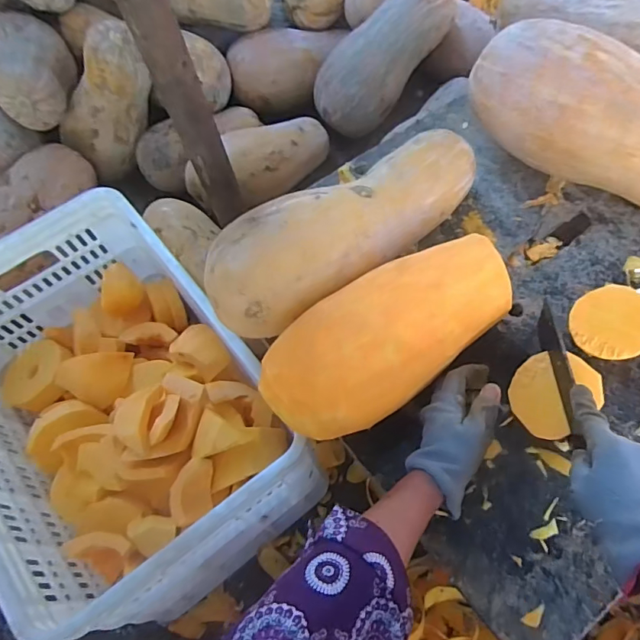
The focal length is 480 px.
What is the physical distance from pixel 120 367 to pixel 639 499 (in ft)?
2.415

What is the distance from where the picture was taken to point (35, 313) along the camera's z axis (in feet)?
3.032

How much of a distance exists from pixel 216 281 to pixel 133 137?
2.601 feet

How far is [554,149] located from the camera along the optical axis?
57.9 centimetres

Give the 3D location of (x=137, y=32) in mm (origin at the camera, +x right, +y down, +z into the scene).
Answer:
(-206, -331, 635)

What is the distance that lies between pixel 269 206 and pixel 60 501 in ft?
1.839

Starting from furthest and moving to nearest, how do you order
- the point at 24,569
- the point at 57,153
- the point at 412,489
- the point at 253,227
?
the point at 57,153 > the point at 24,569 > the point at 253,227 > the point at 412,489

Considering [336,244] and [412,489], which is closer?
[412,489]

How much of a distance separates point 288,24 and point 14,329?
2.907ft

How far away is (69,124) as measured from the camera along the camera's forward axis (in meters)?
1.164

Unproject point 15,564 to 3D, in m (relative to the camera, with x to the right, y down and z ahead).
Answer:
(-0.344, 0.286, 0.570)

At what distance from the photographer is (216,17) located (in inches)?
43.75

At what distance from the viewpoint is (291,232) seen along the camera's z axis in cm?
49.6

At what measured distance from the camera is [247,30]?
112.8 centimetres

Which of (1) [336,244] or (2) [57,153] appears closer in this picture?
(1) [336,244]

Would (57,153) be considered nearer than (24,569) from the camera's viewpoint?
No

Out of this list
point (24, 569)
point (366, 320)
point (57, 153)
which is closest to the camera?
point (366, 320)

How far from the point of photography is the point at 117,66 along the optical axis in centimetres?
99.2

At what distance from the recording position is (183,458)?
2.241 ft

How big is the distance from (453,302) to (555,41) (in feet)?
1.114

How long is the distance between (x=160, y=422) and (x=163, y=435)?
19 millimetres

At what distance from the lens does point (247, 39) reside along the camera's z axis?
1.153 m

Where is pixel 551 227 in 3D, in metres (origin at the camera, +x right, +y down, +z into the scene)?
(0.309, -0.118, 0.619)
